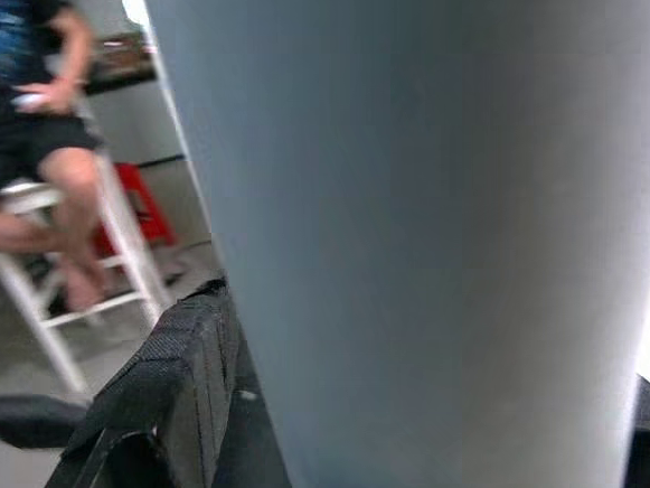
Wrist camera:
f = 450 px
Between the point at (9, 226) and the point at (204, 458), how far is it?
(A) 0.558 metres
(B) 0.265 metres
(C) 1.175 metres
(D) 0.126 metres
C

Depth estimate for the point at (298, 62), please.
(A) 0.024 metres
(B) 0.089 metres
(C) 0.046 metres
C

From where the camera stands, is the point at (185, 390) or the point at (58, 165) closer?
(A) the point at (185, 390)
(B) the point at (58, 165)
A

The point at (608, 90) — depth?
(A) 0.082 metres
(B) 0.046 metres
B

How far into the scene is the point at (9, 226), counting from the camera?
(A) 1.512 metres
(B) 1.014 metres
B

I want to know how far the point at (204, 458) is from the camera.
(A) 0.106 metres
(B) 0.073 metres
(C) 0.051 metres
B

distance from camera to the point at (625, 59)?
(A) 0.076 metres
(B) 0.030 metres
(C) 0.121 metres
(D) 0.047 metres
D

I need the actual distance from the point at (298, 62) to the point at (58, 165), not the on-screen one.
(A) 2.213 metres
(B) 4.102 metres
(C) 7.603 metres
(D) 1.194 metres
D

